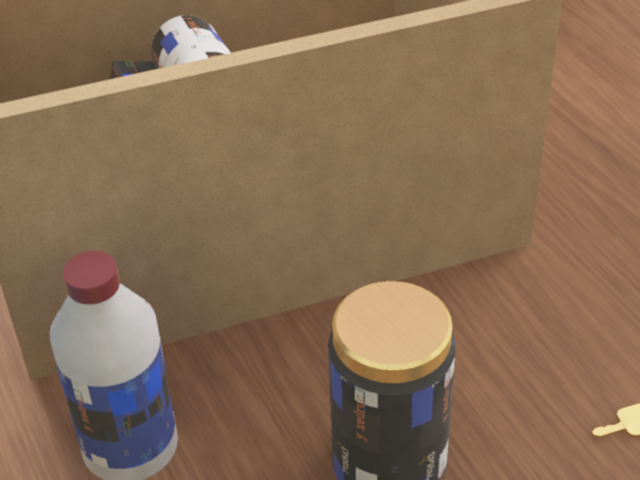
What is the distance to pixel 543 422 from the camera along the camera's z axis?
2.554ft

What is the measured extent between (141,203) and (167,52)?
6.68 inches

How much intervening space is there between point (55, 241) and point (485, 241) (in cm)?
31.9

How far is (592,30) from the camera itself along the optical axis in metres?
1.10

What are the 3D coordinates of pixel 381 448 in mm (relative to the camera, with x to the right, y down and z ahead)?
(36, 121, 687)

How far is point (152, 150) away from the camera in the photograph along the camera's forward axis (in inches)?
28.41

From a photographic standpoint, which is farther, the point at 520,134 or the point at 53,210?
the point at 520,134

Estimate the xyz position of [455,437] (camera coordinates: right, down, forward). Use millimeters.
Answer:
(88, 128, 772)

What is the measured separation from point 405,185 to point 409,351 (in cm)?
19.3

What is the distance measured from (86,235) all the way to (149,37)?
10.45 inches

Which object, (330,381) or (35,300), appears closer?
(330,381)

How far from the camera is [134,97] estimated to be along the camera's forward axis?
69.2 centimetres

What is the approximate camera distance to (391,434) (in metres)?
0.68

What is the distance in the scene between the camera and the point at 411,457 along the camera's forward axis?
694 mm

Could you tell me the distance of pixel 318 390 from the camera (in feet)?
2.64

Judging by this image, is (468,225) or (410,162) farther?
(468,225)

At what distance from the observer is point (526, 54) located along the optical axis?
0.77m
